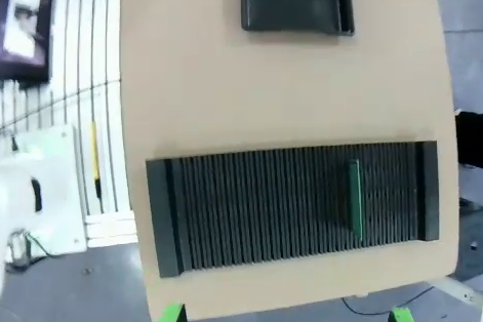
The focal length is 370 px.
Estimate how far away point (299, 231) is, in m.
0.58
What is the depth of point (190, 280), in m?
0.57
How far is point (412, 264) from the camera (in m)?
0.67
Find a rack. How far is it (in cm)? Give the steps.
Position in the image: (260, 214)
Opposite edges: (290, 147), (301, 256)
Span in the image = sqrt((301 - 290)^2 + (256 - 147)^2) = 110 px
Physical span: about 17.5 cm
Distance from the camera = focal length * physical span / span in the image = 370 * 17.5 / 110 = 58.9 cm
